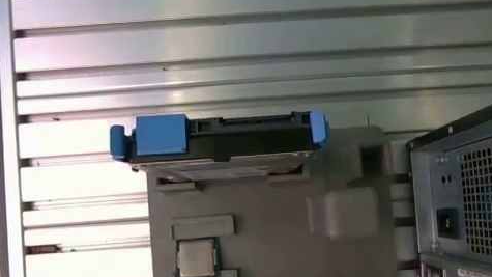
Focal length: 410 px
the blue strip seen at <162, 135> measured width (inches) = 1.1
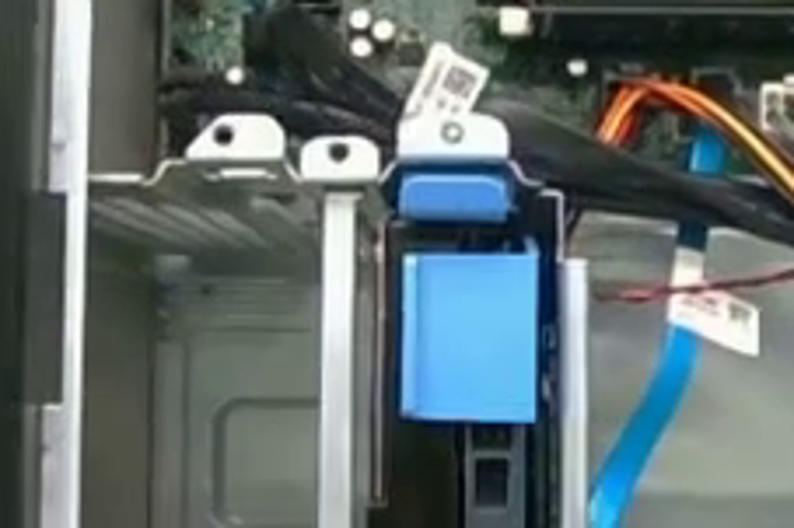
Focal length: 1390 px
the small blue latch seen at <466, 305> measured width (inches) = 0.8
